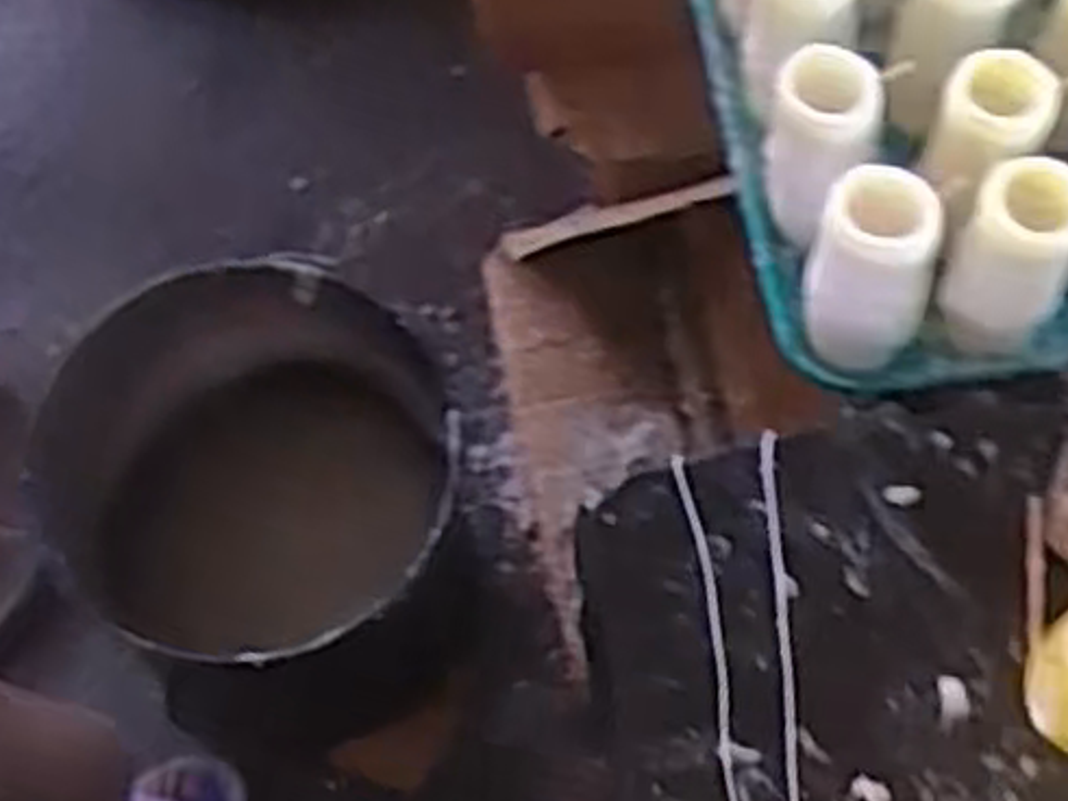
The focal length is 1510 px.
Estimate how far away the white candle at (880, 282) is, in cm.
76.6
